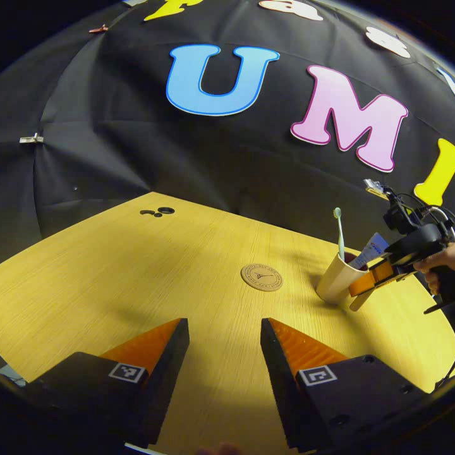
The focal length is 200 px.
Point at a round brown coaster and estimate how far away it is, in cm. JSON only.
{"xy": [261, 277], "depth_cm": 40.0}
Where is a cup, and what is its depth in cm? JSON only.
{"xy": [340, 275], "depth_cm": 32.9}
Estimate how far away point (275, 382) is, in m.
0.083
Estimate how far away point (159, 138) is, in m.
0.563
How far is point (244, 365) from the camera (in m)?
0.203
